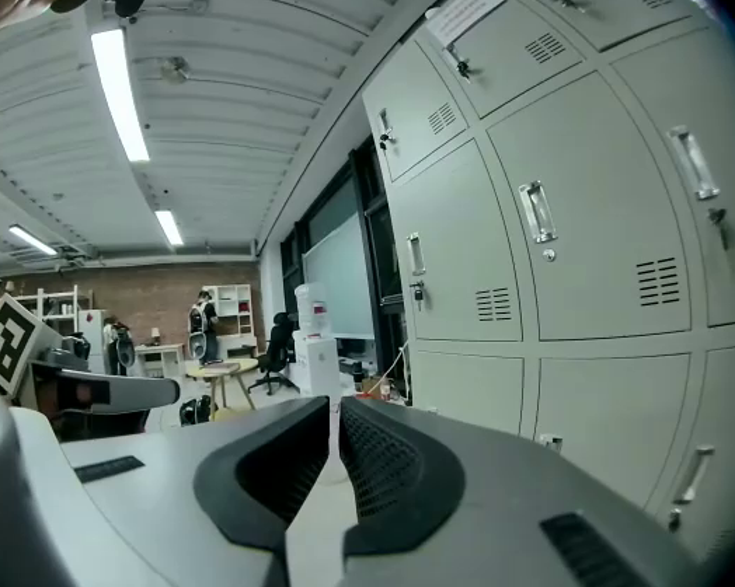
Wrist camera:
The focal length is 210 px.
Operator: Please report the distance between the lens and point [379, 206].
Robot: 1.64 metres
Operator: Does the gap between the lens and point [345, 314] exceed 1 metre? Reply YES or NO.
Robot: YES
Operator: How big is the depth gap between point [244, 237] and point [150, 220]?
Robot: 1.68 metres
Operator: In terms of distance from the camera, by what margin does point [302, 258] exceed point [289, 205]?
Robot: 0.45 metres
